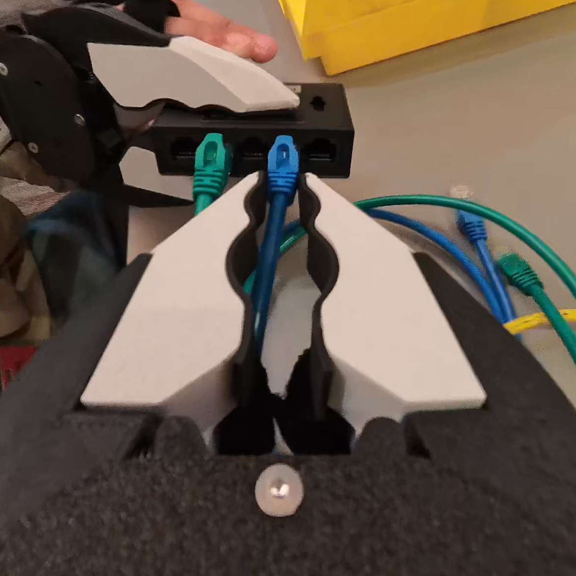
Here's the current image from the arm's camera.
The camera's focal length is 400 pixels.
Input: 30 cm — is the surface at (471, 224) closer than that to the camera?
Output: Yes.
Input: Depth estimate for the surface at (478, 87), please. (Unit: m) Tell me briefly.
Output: In this image, the depth of the surface at (478, 87) is roughly 0.282 m.
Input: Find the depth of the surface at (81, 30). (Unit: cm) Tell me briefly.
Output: The distance from the camera to the surface at (81, 30) is 14.7 cm.
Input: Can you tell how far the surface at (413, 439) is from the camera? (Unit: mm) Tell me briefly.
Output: The surface at (413, 439) has a depth from the camera of 66 mm.
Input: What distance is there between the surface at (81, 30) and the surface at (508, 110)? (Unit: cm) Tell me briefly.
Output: Going straight from the surface at (81, 30) to the surface at (508, 110) covers 27.9 cm.
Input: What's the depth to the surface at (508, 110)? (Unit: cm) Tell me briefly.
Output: Along the camera's viewing axis, the surface at (508, 110) is 27.1 cm out.
